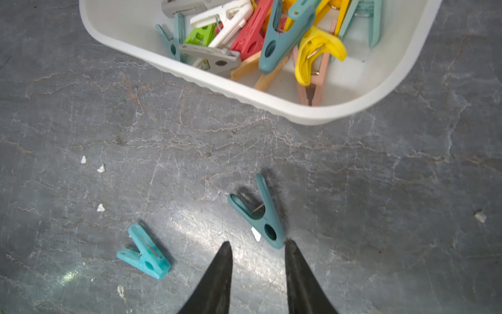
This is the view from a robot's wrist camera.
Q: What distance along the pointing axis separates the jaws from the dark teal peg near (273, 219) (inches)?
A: around 1.7 inches
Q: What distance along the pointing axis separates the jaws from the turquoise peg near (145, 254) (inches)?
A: around 1.8 inches
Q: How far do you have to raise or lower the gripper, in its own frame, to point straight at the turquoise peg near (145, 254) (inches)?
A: down: 2.7 inches
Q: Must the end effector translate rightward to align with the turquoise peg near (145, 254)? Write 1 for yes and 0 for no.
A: 0
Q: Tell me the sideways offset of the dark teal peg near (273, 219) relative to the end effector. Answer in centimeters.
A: right: 1.4 centimeters
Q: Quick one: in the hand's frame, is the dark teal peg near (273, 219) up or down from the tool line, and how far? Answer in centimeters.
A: down: 2.1 centimeters
